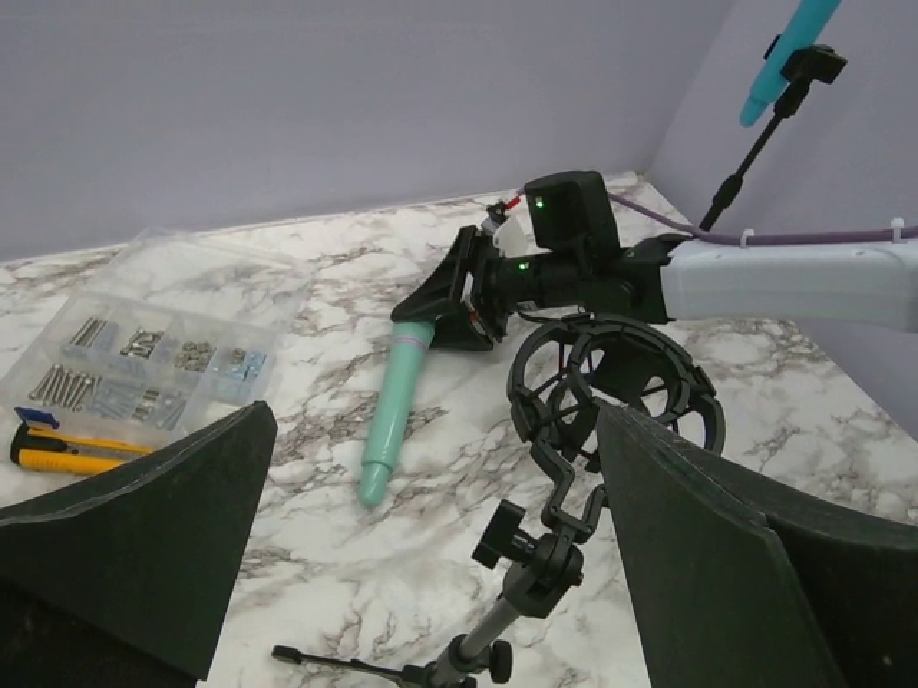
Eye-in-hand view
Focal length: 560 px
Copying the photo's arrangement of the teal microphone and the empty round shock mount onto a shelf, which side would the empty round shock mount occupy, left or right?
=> right
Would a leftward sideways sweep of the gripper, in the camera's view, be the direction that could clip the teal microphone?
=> yes
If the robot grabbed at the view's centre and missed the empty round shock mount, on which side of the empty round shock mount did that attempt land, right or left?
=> left
